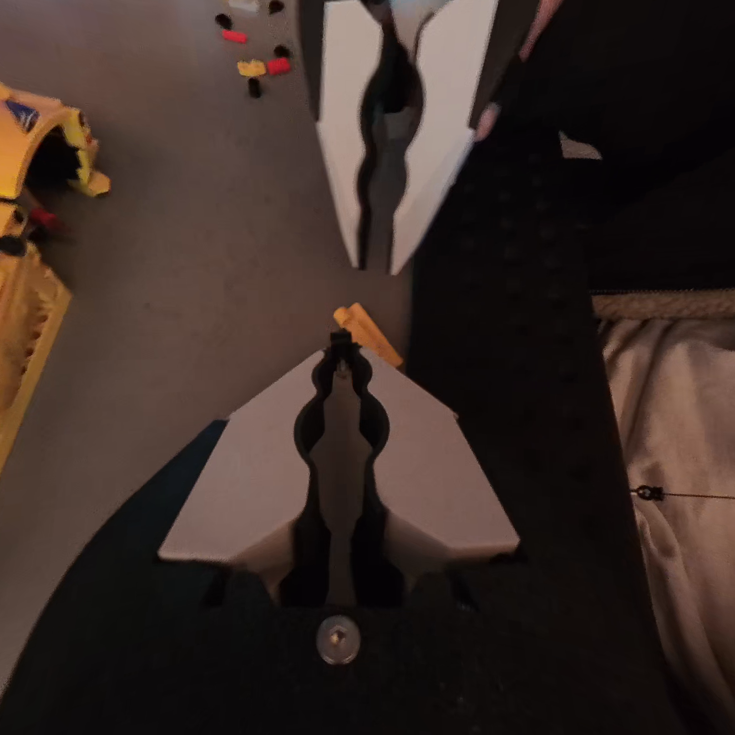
> Is the spot at 489,245 nearer to the camera than the spot at 453,33, or the other way round?
spot at 453,33
> What's the distance from my viewpoint to the spot at 683,254, in mm? Just the number.
235
> Depth of the spot at 31,259 minus depth of the spot at 529,559, in mm? Just the number.
75
> depth check: the spot at 640,162 beyond the spot at 115,433? Return a boolean.
true
> how far the spot at 683,254 from the spot at 640,162
Report lengths in mm. Just the number.
86
